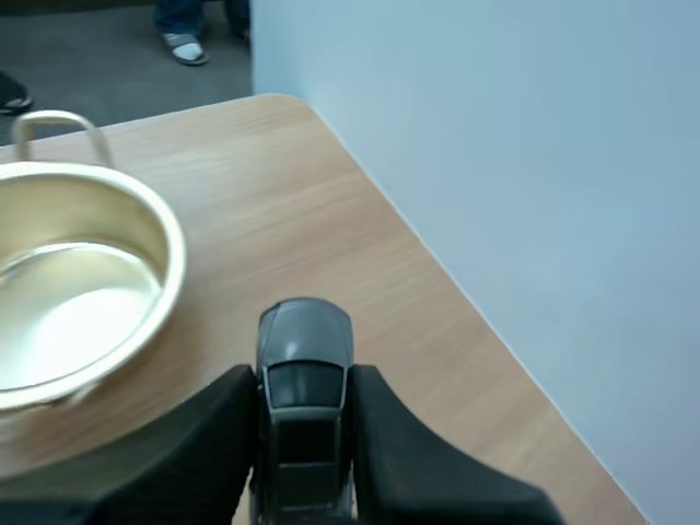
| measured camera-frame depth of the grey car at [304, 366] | 10.7cm |
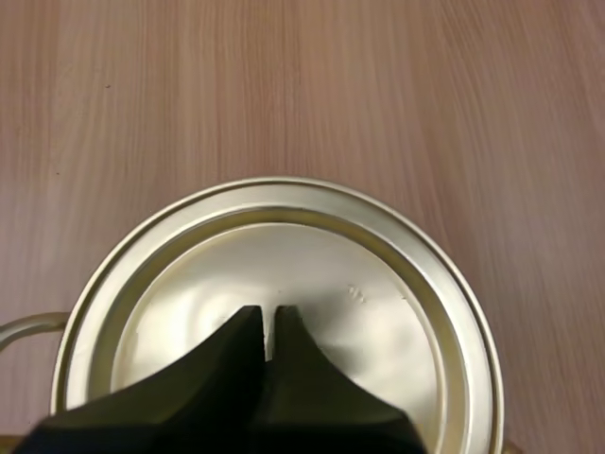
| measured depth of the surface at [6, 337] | 21.4cm |
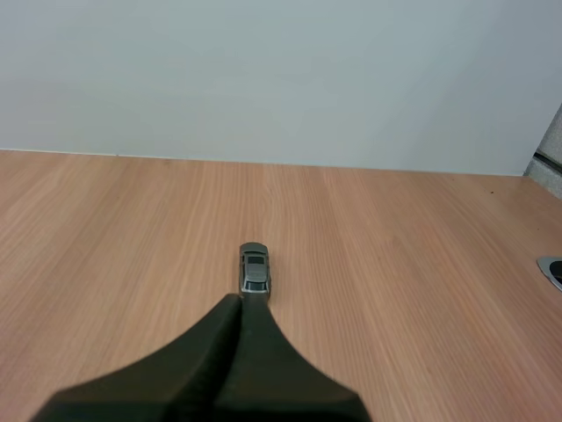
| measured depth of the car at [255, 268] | 28.5cm |
